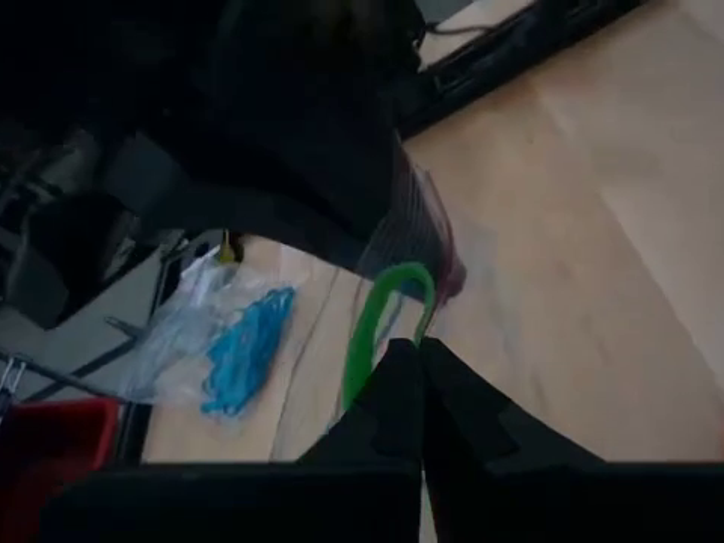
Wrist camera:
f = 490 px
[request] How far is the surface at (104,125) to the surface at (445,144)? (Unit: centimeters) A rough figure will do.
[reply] 41 cm
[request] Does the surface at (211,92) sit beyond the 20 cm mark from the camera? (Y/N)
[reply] N
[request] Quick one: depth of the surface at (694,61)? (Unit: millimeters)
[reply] 363 mm
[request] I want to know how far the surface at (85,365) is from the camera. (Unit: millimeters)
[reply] 2265 mm
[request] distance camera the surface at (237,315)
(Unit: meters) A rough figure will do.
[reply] 0.47 m
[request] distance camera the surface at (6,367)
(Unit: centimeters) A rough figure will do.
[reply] 110 cm
